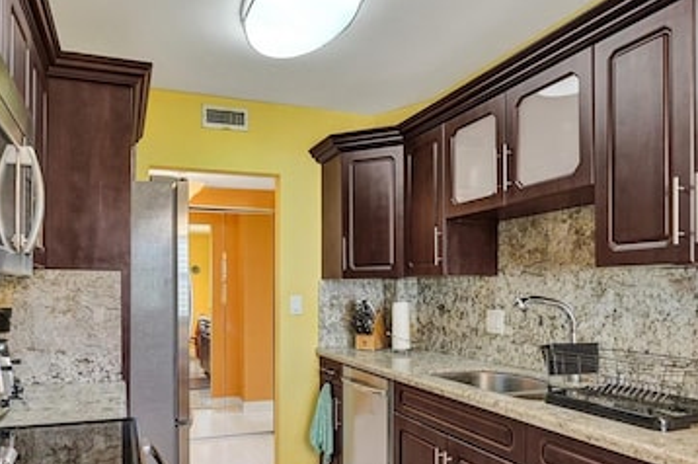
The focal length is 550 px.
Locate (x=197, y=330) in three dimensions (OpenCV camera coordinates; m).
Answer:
(-2.12, 1.38, 7.38)

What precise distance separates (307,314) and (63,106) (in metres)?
2.06

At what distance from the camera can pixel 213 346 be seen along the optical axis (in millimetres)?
5883

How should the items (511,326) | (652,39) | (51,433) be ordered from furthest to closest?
(511,326), (652,39), (51,433)

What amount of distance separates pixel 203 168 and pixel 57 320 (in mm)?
1629

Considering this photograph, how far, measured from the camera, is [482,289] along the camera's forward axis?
317 cm

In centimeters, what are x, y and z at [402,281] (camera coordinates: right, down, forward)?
(35, 36, 380)

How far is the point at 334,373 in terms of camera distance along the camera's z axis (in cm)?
337

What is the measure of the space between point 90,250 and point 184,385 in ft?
2.33

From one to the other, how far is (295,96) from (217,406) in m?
3.49

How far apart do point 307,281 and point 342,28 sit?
1.69 m

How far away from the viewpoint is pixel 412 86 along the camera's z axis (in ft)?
11.8

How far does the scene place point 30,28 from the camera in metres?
1.80

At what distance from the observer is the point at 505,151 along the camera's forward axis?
2.56 m

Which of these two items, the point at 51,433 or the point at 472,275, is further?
the point at 472,275

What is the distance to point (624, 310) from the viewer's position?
2246 mm

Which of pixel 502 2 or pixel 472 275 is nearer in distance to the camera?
pixel 502 2

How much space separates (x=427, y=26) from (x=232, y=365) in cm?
417

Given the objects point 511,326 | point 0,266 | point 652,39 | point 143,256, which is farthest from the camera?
point 511,326

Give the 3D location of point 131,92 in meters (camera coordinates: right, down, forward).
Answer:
(-0.89, -0.56, 2.24)

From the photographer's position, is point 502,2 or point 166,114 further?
point 166,114

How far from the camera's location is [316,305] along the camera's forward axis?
372 centimetres

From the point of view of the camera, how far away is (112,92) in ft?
7.26
